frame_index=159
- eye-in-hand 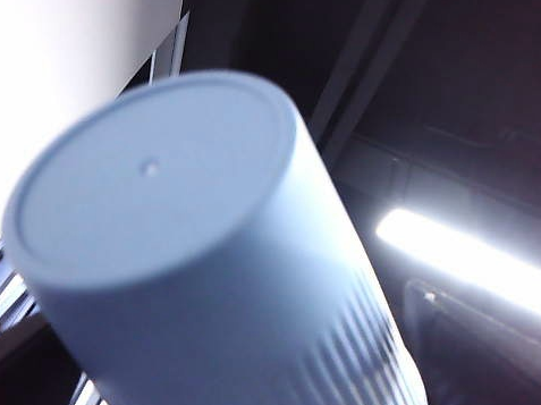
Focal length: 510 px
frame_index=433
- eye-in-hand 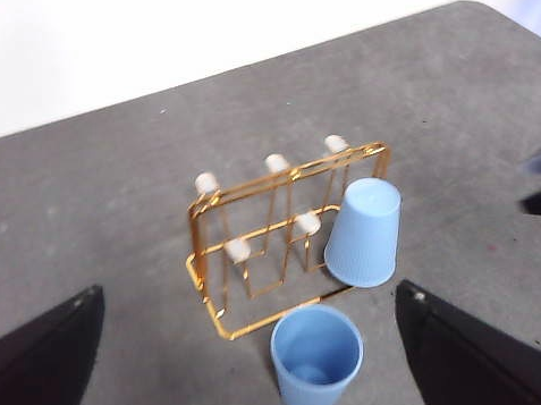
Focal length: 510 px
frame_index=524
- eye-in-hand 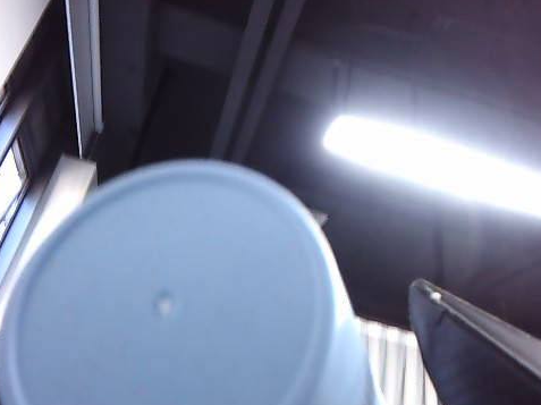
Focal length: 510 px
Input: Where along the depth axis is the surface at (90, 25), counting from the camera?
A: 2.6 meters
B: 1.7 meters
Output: A
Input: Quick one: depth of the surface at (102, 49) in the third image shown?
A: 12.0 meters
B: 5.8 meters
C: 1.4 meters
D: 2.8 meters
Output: D
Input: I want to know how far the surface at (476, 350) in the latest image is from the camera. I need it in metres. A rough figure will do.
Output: 0.1 meters
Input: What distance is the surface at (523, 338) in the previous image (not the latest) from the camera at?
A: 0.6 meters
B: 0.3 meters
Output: A
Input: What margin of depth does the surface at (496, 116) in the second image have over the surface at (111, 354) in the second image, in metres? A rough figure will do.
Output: 0.3 meters
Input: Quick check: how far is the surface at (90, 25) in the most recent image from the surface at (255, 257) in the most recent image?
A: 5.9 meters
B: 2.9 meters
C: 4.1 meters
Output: B
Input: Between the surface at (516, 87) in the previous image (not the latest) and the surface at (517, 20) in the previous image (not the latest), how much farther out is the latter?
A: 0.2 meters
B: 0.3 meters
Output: B
